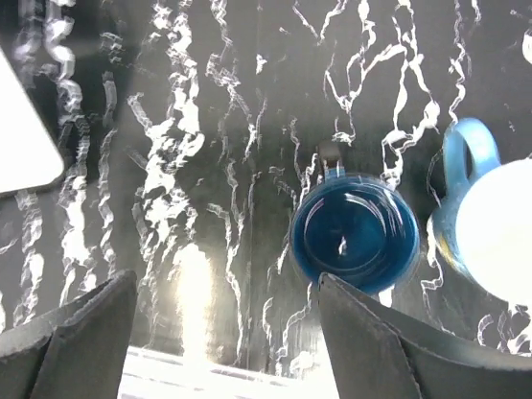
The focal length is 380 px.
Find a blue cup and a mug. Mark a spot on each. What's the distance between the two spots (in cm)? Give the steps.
Blue cup: pixel (354, 230), depth ~ 33.4 cm
Mug: pixel (481, 222), depth ~ 22.8 cm
Difference across the image ~ 4.3 cm
Depth difference = 33.4 - 22.8 = 10.6 cm
Total distance = sqrt(difference across the image**2 + depth difference**2) = sqrt(4.3**2 + 10.6**2) = 11.4 cm
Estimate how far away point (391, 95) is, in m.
0.330
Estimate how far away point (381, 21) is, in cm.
32.8
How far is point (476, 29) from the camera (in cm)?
31.3
